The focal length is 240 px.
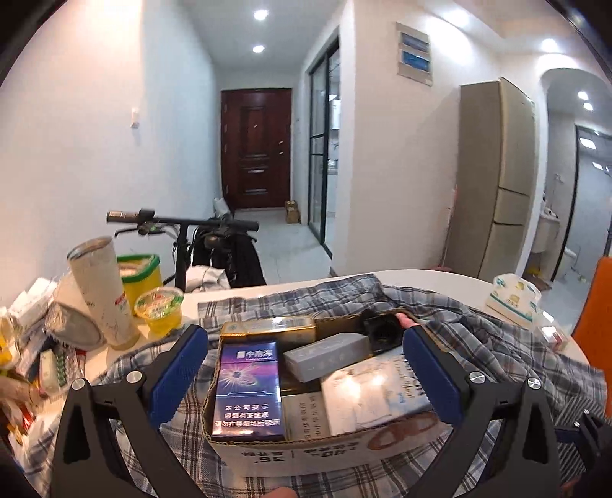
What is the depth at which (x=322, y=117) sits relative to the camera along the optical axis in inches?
88.77

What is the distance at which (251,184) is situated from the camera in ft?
12.43

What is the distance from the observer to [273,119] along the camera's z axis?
339.1 cm

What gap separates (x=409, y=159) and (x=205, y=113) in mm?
2381

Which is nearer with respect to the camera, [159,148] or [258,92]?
[159,148]

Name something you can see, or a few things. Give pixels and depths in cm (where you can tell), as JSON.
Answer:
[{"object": "purple cigarette pack", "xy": [249, 387], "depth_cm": 15.7}, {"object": "yellow tub", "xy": [140, 276], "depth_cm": 33.1}, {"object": "jelly cup", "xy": [159, 310], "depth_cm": 29.7}, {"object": "white tumbler", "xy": [103, 291]}, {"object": "white cardboard box", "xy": [306, 448], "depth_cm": 12.4}, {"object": "grey box", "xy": [325, 354], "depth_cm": 17.3}]

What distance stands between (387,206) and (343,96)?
2.804 ft

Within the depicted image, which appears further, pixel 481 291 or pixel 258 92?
pixel 258 92

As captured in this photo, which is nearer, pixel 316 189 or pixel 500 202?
pixel 500 202

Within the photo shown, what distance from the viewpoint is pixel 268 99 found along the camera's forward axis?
10.550 ft

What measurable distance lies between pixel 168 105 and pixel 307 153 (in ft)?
6.65

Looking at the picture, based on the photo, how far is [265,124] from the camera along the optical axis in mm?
3407

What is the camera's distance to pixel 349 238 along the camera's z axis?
1586 millimetres

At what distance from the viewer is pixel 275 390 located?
156 mm

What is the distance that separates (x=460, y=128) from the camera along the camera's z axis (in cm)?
134.1

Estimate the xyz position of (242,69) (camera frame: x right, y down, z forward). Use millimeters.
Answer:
(-995, -2958, 2699)

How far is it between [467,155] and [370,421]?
1.93 metres

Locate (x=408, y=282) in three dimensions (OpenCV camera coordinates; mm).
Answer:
(236, 53, 503)
